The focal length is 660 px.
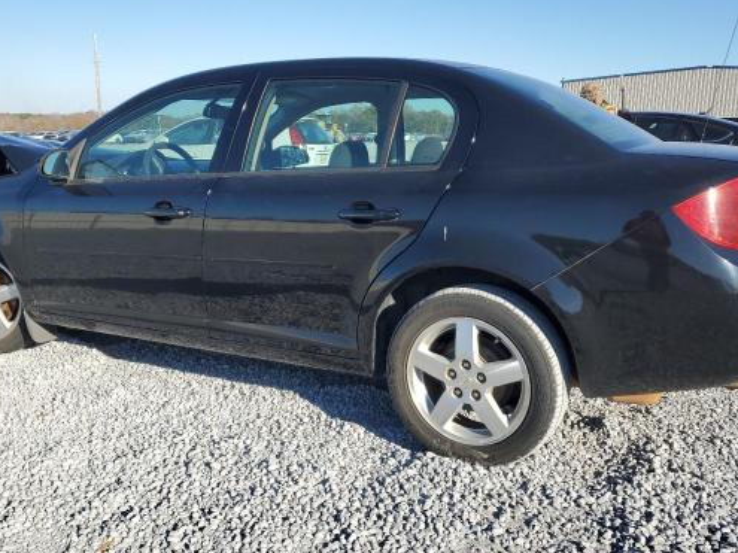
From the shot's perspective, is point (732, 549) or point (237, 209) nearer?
point (732, 549)

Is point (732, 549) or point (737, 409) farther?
point (737, 409)

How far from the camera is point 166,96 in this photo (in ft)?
11.2

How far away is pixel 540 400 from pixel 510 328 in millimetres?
285

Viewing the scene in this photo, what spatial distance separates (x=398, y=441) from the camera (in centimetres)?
283

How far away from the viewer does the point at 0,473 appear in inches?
102

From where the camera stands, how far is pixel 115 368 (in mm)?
3710

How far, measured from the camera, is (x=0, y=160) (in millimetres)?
4431

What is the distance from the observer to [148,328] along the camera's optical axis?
338 cm

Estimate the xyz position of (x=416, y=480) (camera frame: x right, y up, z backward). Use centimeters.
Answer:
(18, -77, -250)

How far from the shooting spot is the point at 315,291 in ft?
9.35

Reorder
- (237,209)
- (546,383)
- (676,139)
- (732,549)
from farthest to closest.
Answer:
(676,139), (237,209), (546,383), (732,549)

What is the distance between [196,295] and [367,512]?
1389mm

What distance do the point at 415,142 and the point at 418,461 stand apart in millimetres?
1303

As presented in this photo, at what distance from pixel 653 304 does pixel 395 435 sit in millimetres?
1205

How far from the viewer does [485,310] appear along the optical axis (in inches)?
98.8

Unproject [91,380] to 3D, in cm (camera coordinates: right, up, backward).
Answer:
(-148, -56, -353)

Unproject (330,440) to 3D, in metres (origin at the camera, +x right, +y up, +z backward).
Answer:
(-0.17, -0.70, -2.83)

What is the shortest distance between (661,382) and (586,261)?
1.71ft

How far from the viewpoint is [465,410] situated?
8.78 feet

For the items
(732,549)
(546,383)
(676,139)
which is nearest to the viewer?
(732,549)

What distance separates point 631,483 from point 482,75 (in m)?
1.72

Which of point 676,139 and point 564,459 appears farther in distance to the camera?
point 676,139
